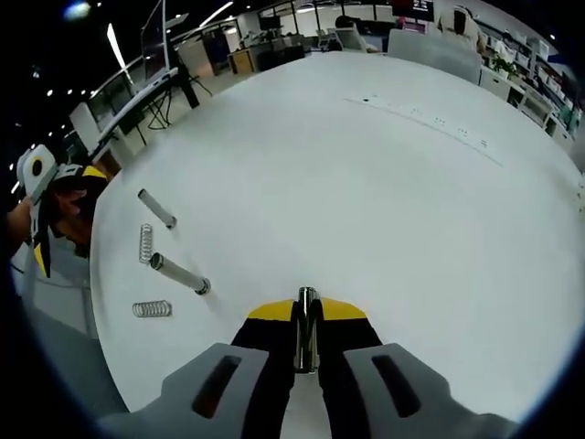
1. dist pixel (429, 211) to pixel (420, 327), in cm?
About 10.1 centimetres
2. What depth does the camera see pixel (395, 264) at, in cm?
About 13.0 centimetres
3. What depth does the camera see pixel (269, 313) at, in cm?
About 8.9 centimetres
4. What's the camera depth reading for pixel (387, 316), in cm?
About 11.0 centimetres
